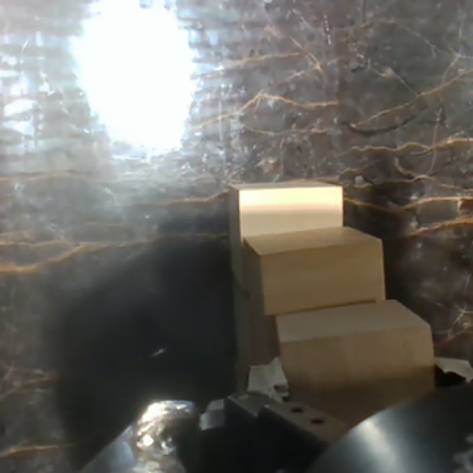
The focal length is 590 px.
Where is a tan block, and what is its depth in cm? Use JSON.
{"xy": [355, 347], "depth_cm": 17.8}
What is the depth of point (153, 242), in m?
0.320
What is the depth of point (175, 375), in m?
0.334
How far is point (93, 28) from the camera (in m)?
0.299
